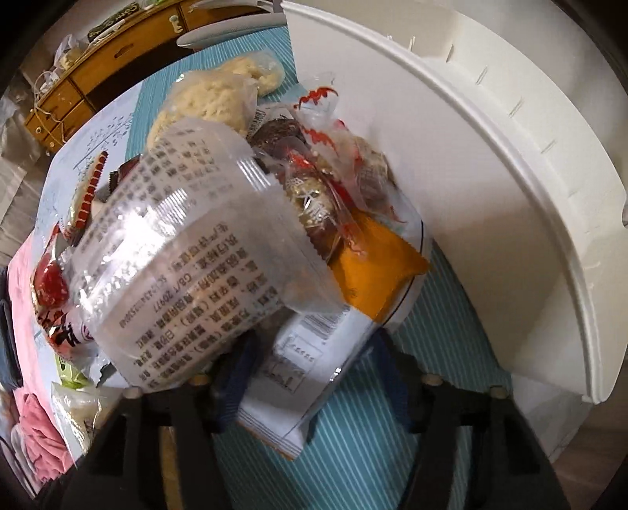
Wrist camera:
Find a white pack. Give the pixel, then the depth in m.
(x=309, y=369), 0.103 m
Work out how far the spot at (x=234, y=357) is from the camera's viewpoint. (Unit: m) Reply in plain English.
0.086 m, roughly.
